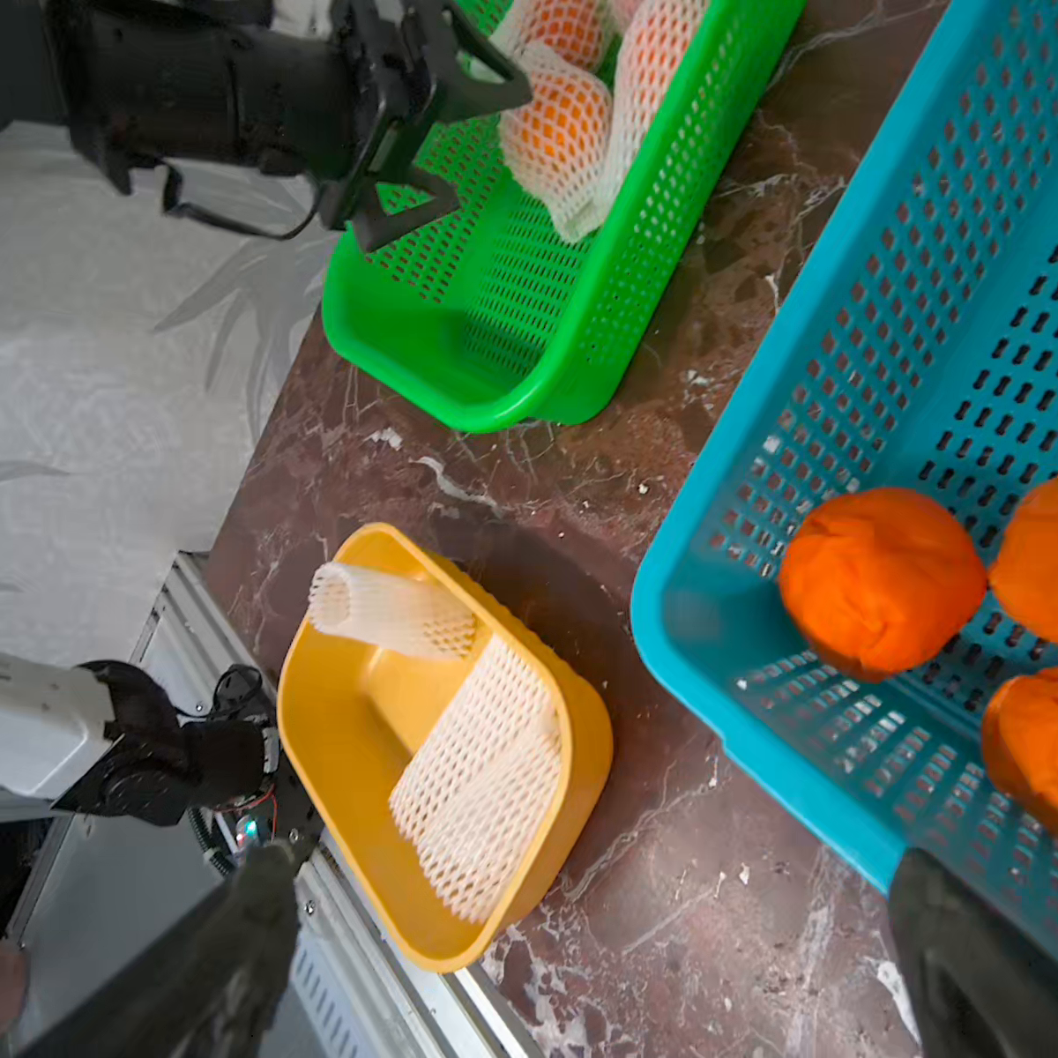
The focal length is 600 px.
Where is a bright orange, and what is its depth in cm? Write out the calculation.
Location: (884, 578)
Opposite edges: (812, 645), (946, 511)
Apparent size = sqrt((946 - 812)^2 + (645 - 511)^2) = 190 px
Actual size ≈ 7.0 cm
Depth = focal length * actual size / apparent size = 600 * 7.0 / 190 = 22.1 cm
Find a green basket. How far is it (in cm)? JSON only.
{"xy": [496, 321], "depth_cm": 47.5}
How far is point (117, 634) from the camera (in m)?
0.693
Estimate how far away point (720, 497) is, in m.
0.234
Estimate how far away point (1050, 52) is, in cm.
23.7
